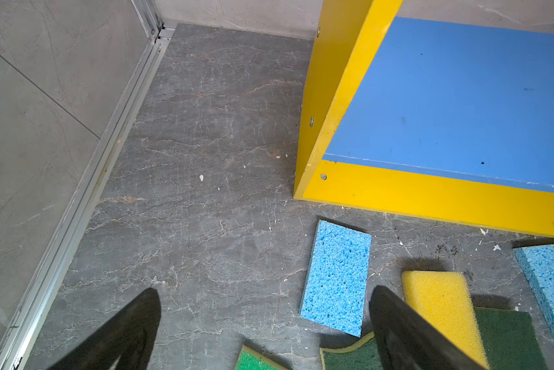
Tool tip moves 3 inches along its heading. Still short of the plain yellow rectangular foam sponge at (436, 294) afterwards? Yes
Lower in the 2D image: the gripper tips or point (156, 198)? The gripper tips
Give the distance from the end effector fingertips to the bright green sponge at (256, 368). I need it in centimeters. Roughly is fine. 22 centimeters
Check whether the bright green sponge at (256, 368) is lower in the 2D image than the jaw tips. Yes
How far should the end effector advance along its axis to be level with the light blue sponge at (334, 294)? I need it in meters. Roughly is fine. 0.13 meters
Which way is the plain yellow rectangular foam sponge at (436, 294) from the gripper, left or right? Right
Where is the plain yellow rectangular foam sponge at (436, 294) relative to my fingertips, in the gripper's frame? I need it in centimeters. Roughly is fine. Right: 22 centimeters, then down: 16 centimeters, then forward: 12 centimeters
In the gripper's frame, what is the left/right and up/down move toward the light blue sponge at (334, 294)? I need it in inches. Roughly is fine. Right: 4 inches, then down: 7 inches
